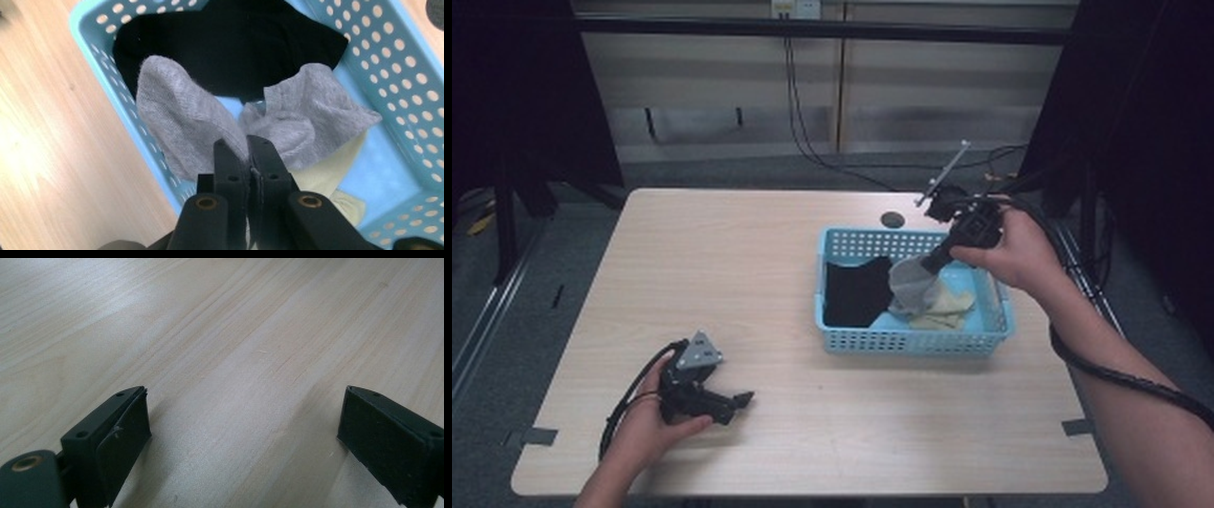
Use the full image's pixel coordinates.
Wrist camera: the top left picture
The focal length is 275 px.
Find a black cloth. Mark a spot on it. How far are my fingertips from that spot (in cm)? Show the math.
Where the fingertips would meet: pixel (238, 158), depth ≈ 11.2 cm
Black cloth: pixel (233, 42), depth ≈ 26.0 cm
Ahead = object depth − fingertip depth = 26.0 − 11.2 = 14.8 cm
Right of the fingertips ≈ 0.8 cm
Down from the fingertips ≈ -10.2 cm
Total distance = √(ahead² + right² + down²) = √(14.8² + 0.8² + (-10.2)²) = 18.0 cm
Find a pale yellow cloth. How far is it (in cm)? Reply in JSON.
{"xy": [328, 175], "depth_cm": 26.1}
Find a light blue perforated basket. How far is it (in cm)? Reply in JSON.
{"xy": [429, 92], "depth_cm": 20.1}
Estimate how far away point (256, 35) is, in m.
0.257
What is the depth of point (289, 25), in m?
0.256
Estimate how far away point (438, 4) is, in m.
0.271
